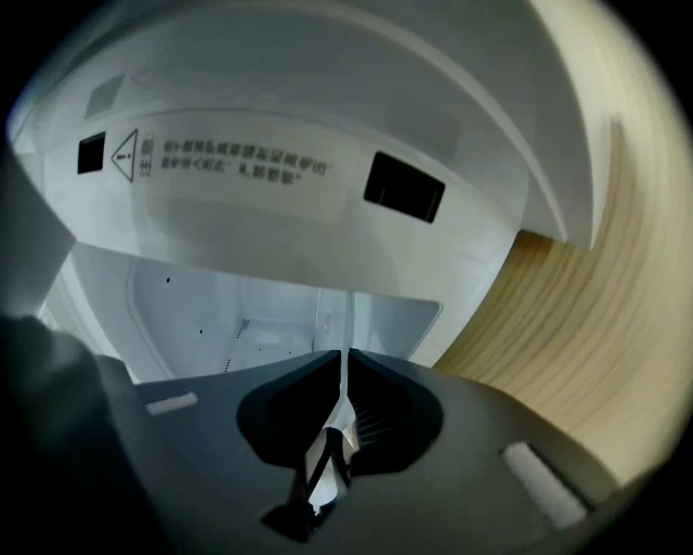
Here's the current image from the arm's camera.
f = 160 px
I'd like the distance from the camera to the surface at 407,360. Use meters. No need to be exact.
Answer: 0.09 m
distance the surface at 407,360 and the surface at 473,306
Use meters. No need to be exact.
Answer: 0.05 m
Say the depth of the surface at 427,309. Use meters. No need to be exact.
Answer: 0.07 m
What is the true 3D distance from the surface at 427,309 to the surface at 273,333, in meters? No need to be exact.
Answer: 0.37 m
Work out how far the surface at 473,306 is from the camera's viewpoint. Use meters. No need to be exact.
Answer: 0.06 m
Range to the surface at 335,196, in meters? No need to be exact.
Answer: 0.03 m
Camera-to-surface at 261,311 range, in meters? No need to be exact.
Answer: 0.35 m
